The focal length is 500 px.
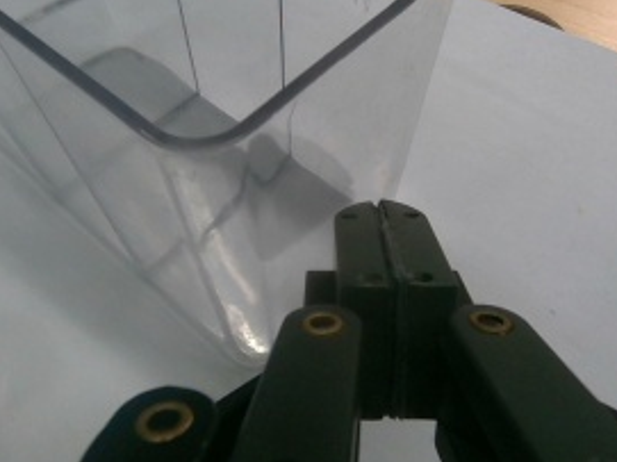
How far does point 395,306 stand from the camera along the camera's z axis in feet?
0.257

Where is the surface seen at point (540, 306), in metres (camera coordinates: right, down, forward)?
(0.066, 0.021, 0.138)

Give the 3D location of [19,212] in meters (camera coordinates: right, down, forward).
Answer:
(-0.086, -0.006, 0.151)

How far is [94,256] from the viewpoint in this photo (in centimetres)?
14.4

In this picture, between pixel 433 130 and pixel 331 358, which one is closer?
pixel 331 358

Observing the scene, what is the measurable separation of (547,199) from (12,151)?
0.551 feet

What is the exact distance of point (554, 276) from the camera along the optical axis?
0.143 meters

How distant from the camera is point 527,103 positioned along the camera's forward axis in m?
0.180

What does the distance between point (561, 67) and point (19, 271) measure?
204 millimetres

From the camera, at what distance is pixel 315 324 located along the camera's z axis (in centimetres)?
7.3

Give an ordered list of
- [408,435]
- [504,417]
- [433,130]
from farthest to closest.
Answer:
[433,130] → [408,435] → [504,417]

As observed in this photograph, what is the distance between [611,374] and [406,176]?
81 mm

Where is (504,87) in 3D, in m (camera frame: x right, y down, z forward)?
(0.075, -0.055, 0.184)

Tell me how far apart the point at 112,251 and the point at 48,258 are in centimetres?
1.9

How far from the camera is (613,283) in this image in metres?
0.142

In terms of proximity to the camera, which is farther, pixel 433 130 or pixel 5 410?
pixel 433 130

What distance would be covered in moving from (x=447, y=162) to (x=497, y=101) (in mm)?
38

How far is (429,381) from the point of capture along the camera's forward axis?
7.8cm

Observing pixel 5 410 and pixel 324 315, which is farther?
pixel 5 410

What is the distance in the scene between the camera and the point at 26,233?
0.147 meters

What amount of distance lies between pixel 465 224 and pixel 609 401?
0.061m

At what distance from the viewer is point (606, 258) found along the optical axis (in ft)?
0.481

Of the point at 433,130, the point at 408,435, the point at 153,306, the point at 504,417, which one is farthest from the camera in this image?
the point at 433,130
